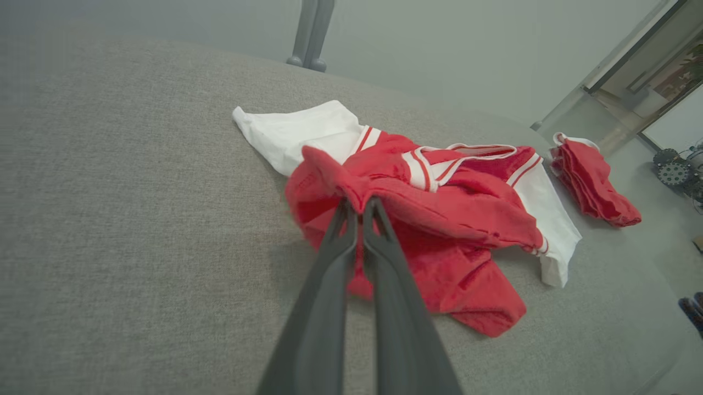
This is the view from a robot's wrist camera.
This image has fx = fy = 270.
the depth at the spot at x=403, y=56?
74.3 centimeters
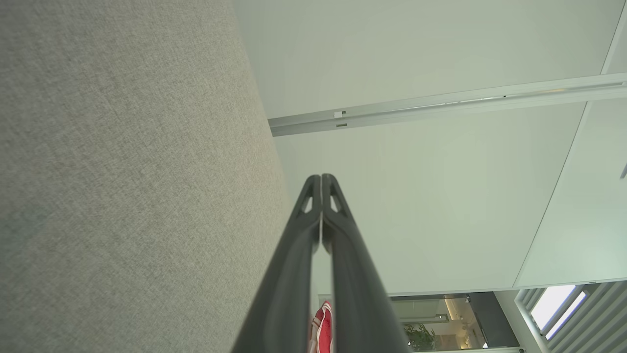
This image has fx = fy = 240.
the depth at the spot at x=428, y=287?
116.8 centimeters
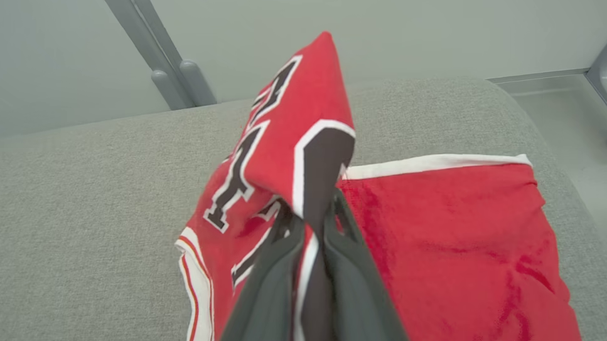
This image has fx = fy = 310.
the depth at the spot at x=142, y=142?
37.6 centimeters
